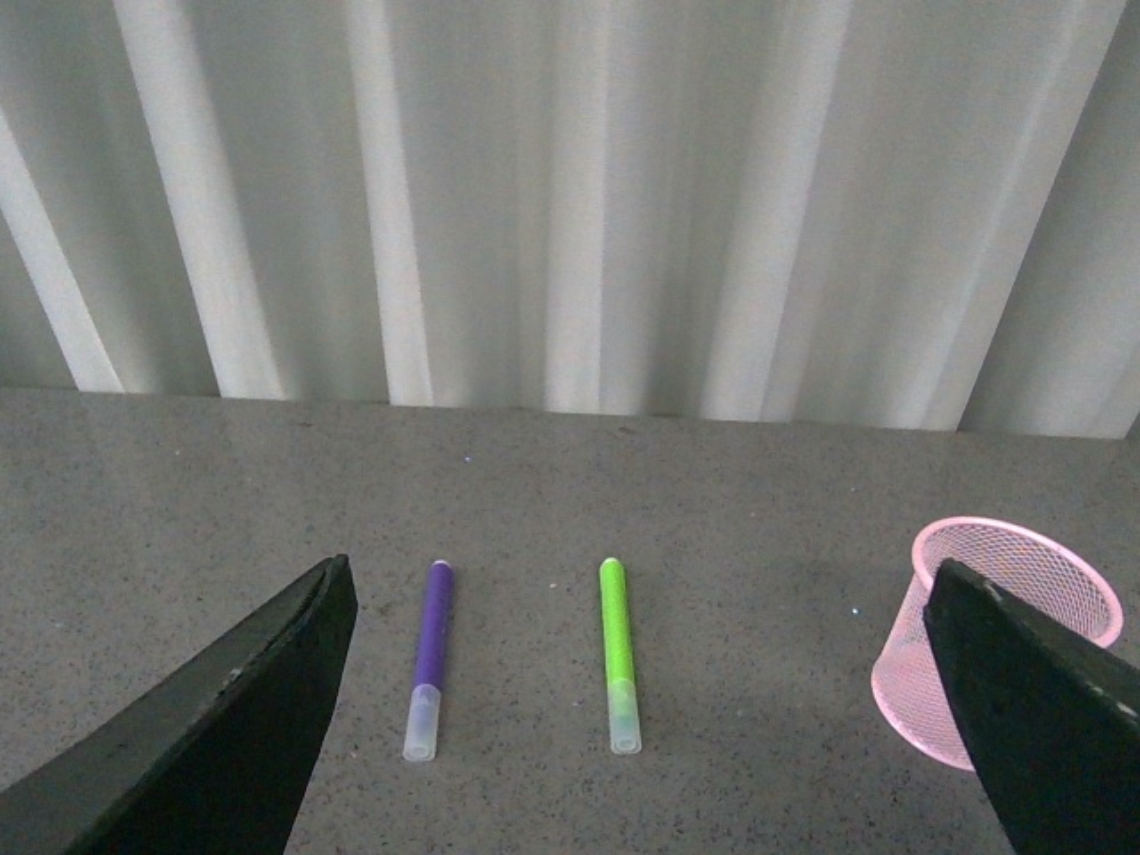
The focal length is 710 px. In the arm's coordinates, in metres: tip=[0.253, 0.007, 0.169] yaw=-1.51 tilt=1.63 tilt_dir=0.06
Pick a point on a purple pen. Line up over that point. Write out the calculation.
Purple pen: pixel (437, 597)
Going straight down, the gripper lands: below the picture
Offset right in the picture ≈ -0.084 m
Offset up in the picture ≈ 0.266 m
Picture right, in the arm's axes = (cos(yaw), sin(yaw)) = (cos(-1.51), sin(-1.51)) = (0.061, -0.998)
Picture up, in the arm's axes = (-sin(yaw), cos(yaw)) = (0.998, 0.061)
Move = offset right × picture right + offset up × picture up = -0.084 × (0.061, -0.998) + 0.266 × (0.998, 0.061) = (0.260, 0.100) m
Target = tip + move = (0.253, 0.007) + (0.260, 0.100) = (0.513, 0.107) m
Distance to move = √(0.260² + 0.100²) = 0.279 m
Lined up before the move (within 0.02 m)? 0.279 ≥ 0.02, so no
